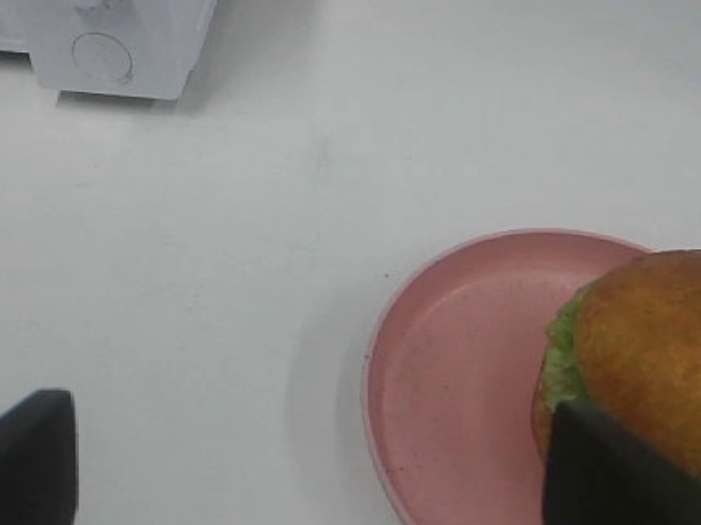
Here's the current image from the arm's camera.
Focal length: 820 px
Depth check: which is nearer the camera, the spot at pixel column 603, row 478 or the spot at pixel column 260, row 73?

the spot at pixel column 603, row 478

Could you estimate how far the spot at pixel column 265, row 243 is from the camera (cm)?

45.0 centimetres

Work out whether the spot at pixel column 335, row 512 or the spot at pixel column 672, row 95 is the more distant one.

the spot at pixel column 672, row 95

